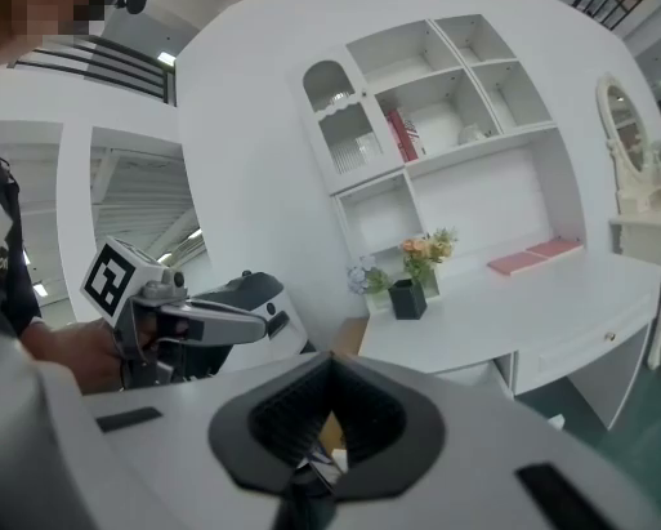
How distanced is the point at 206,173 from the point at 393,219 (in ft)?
4.461

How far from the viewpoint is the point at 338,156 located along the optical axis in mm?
699

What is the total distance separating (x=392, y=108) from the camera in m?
0.666

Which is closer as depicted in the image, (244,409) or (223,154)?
(244,409)

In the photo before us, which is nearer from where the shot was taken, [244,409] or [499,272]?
[244,409]

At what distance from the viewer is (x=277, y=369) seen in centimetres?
9.0

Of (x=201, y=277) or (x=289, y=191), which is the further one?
(x=201, y=277)

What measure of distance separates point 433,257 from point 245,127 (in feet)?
4.388

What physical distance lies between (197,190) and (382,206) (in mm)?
1383

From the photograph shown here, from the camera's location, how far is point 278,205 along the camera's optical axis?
1087 mm

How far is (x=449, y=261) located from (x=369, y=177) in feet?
1.831

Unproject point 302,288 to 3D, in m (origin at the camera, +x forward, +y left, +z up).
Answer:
(1.147, 0.169, -0.138)

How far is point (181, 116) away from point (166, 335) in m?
2.168

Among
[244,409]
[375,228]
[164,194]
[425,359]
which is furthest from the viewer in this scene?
[164,194]

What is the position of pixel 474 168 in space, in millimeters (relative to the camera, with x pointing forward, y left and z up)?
(723, -675, 456)

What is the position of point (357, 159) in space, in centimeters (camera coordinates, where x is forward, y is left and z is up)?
(67.9, -10.0, 40.2)

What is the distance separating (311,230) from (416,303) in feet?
2.222

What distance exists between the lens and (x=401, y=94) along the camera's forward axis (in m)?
0.615

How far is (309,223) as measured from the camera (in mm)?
1045

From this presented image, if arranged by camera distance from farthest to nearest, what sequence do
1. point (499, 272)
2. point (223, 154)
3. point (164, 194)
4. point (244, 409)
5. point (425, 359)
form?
1. point (164, 194)
2. point (223, 154)
3. point (499, 272)
4. point (425, 359)
5. point (244, 409)

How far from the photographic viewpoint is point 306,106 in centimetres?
67.3

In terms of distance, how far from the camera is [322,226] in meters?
1.022

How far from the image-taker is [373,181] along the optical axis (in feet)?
2.216
